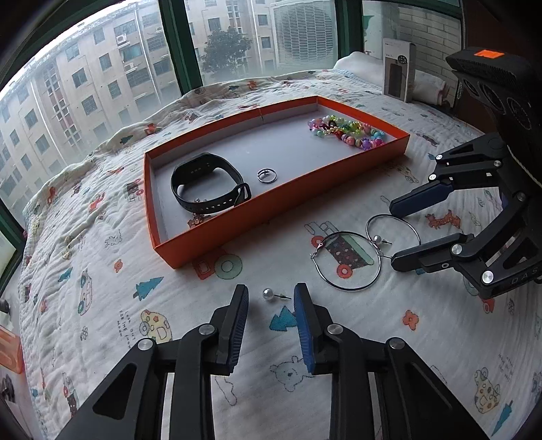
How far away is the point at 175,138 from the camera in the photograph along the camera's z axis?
0.806 ft

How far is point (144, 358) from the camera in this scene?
5.6cm

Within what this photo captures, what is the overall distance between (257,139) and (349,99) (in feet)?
0.90

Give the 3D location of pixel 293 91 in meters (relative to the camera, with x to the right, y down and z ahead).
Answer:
(0.052, -0.339, 0.405)

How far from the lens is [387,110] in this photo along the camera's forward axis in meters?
0.33

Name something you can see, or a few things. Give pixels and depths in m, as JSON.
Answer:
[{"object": "small pearl stud earring", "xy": [268, 293], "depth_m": 0.131}, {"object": "white quilted blanket", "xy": [112, 305], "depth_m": 0.134}, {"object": "orange box", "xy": [217, 244], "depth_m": 0.157}]

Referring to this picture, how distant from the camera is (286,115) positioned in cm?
30.2

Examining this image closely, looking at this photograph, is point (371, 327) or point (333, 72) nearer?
point (371, 327)

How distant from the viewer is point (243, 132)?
0.28 metres

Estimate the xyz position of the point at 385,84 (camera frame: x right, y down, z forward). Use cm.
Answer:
(29.8, -39.7, 37.6)

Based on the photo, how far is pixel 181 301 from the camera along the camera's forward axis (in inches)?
5.29

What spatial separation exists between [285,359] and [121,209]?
0.25 meters

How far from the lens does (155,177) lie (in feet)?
0.78

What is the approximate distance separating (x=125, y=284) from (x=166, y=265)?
4.7cm

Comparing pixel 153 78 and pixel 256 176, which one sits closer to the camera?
pixel 256 176

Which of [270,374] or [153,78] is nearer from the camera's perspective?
[270,374]

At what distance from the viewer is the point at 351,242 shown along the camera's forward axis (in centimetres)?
14.9

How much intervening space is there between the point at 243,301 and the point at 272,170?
141mm
